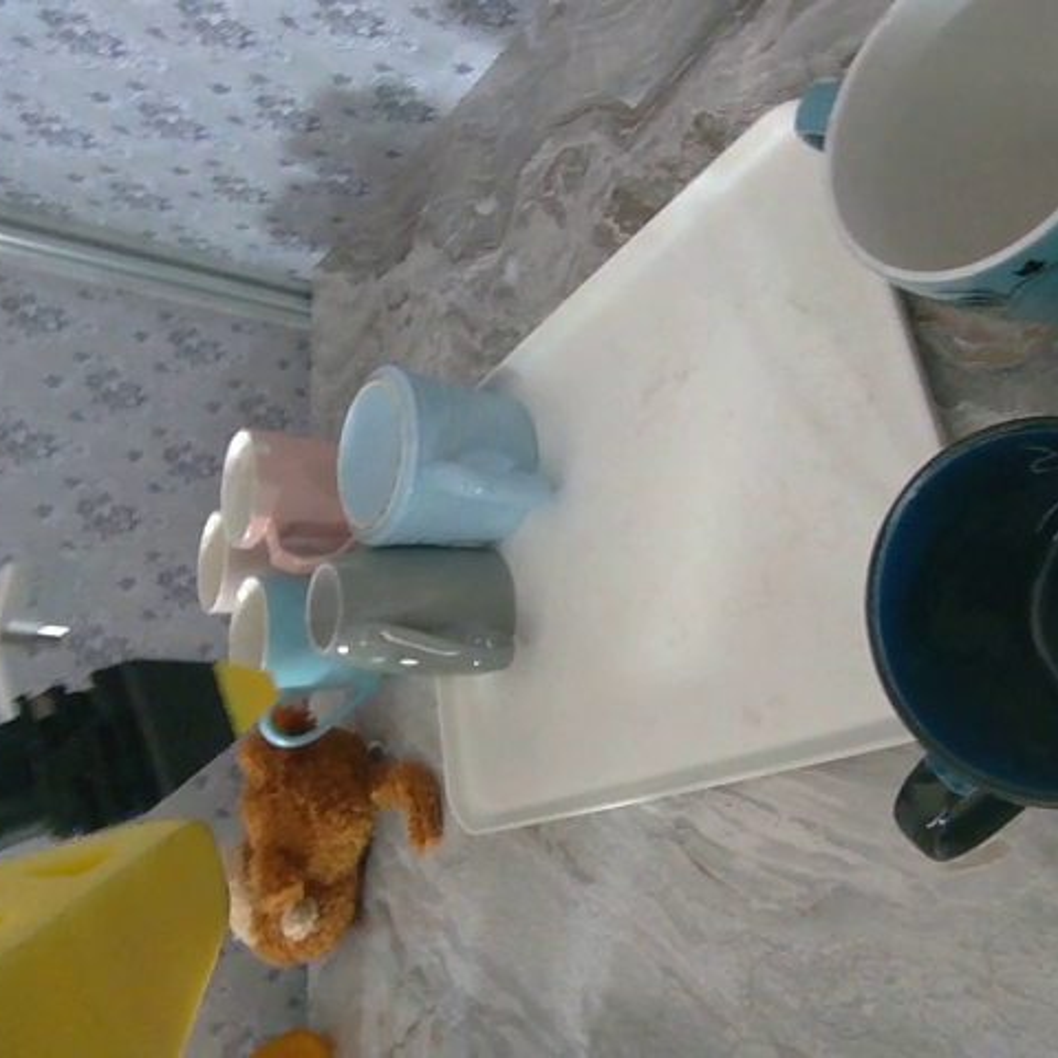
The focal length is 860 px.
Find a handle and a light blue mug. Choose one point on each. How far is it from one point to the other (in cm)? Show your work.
Handle: pixel (948, 816), depth ≈ 22.0 cm
Light blue mug: pixel (439, 457), depth ≈ 45.7 cm
Offset across the image ≈ 21.7 cm
Depth offset = 45.7 - 22.0 = 23.7 cm
Straight-line distance = sqrt(offset across the image^2 + depth offset^2) = sqrt(21.7^2 + 23.7^2) = 32.1 cm
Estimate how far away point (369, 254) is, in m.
0.749
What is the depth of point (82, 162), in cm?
67.5
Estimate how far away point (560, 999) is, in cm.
46.1
